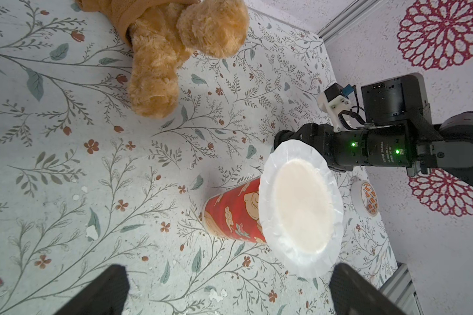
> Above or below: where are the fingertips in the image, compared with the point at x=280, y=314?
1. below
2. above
2.
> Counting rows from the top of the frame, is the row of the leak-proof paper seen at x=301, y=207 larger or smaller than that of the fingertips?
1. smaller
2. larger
1.
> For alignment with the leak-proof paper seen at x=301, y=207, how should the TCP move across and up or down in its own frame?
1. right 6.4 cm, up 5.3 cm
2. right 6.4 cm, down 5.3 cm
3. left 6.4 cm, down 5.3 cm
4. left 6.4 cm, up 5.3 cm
2.
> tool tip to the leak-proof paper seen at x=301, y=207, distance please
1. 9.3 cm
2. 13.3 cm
2.
